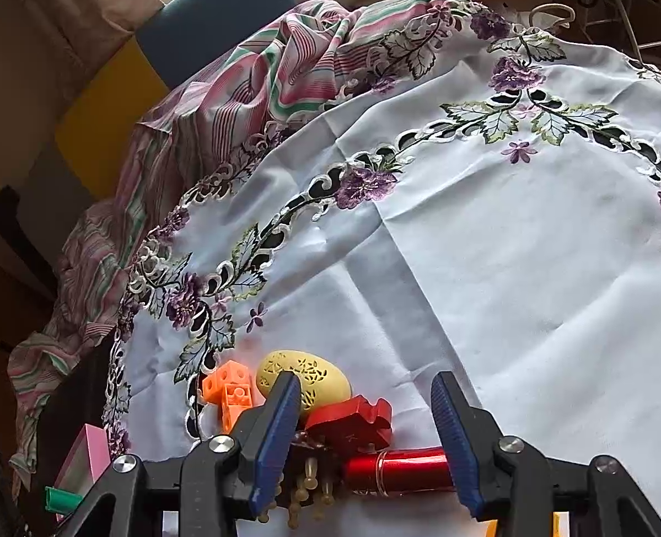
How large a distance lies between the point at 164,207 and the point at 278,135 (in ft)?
0.914

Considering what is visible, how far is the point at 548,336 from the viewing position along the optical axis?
0.521 feet

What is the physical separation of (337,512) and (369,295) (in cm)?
14.9

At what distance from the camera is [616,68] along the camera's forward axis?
0.220 metres

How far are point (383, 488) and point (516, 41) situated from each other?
0.465 meters

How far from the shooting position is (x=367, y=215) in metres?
0.279

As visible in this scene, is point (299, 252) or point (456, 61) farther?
point (456, 61)

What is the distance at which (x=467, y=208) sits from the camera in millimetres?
234

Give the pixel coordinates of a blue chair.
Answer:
[213,9]

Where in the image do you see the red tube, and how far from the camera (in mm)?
[401, 466], 144 mm

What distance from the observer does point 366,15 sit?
0.372 metres

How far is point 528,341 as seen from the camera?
0.164 metres

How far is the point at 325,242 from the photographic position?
289 millimetres

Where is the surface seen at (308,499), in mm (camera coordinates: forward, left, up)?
(152, 15, -124)

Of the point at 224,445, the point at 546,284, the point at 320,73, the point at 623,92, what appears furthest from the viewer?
the point at 320,73

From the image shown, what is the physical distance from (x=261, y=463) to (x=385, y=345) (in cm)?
15.2

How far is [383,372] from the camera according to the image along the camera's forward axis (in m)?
0.203

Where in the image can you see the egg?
(304,378)

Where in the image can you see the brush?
(307, 488)

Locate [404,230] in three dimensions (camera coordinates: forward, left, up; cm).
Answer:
(25.1, -5.6, 2.9)

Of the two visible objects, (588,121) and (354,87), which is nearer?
(588,121)
